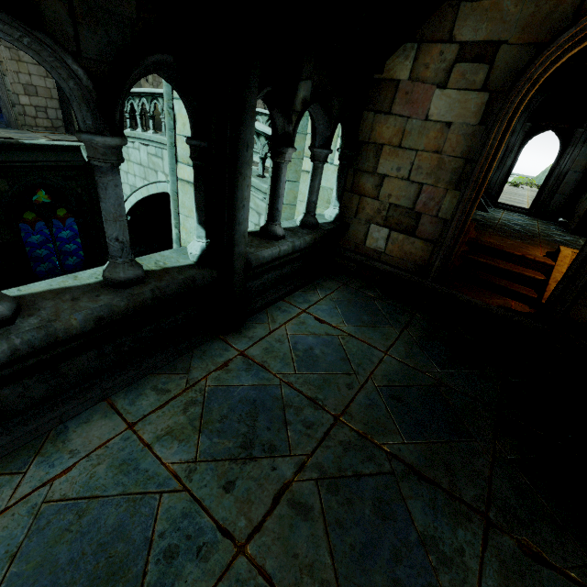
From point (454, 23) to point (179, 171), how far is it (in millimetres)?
4315

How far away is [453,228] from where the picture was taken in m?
4.83

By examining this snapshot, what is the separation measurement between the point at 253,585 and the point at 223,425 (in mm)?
1154

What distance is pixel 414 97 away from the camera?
4625mm

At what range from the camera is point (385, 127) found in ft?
16.4

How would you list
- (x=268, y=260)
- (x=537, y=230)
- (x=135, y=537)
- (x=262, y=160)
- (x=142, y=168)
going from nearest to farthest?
(x=135, y=537) → (x=268, y=260) → (x=262, y=160) → (x=537, y=230) → (x=142, y=168)

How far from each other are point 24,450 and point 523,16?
275 inches

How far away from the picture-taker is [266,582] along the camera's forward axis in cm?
184

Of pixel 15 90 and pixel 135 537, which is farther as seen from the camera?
pixel 15 90

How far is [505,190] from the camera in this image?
17.5 meters

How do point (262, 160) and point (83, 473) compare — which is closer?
point (83, 473)

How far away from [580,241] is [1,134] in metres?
17.2

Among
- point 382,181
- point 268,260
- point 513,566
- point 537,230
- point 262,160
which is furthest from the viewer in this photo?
point 537,230

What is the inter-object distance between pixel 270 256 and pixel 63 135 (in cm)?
1284

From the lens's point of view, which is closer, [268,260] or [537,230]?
[268,260]

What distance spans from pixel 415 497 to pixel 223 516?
60.9 inches

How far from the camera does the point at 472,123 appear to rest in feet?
14.1

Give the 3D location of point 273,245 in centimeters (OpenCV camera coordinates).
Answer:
(-28, -69, 418)

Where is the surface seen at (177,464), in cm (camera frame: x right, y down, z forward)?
(-94, 138, 237)

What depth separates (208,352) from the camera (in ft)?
11.5

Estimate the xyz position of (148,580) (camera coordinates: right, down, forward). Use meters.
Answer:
(-0.88, 1.74, 1.78)

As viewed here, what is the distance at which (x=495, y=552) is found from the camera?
2.16 meters

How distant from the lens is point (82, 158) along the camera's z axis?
10.8 m
